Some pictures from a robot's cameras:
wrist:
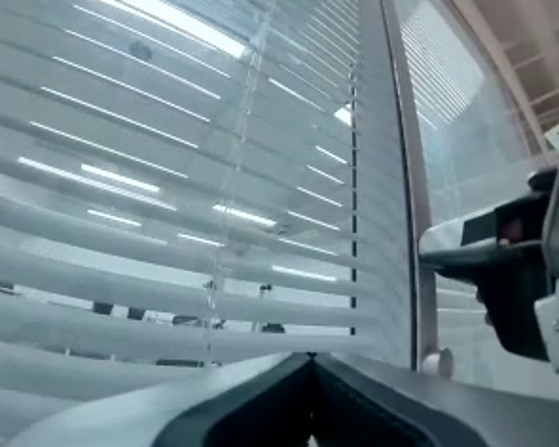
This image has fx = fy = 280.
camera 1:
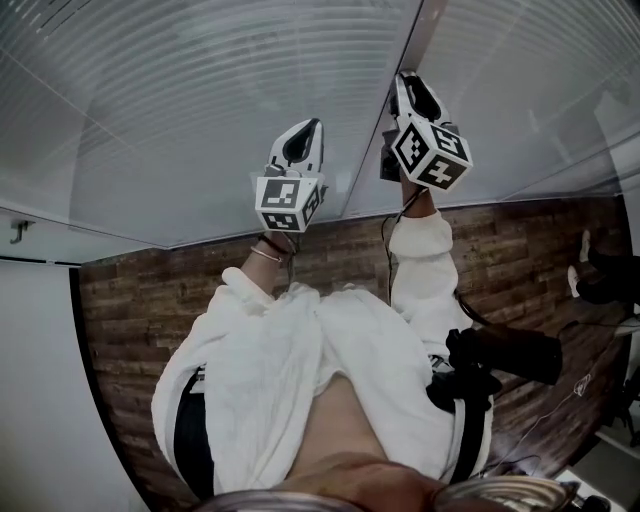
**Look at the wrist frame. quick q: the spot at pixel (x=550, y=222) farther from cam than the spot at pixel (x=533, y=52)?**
no

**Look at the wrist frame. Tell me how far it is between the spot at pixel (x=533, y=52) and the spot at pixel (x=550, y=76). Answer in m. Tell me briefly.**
Best guess: 0.38 m.

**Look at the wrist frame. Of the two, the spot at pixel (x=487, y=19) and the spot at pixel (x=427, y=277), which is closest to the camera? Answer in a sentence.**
It's the spot at pixel (x=427, y=277).

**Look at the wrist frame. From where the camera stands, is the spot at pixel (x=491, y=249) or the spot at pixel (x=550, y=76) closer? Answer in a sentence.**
I'd say the spot at pixel (x=491, y=249).

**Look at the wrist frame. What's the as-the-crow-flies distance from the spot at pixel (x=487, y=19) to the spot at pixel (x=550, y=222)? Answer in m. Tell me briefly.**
About 2.84 m apart.

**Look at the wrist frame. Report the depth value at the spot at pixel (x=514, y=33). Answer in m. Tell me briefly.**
Maybe 1.69 m.

